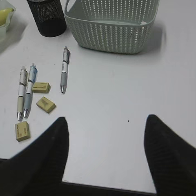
the pens at (28, 97) depth along approach from the gripper tips (cm) = 26.8
the pens at (28, 97) left/right of gripper = left
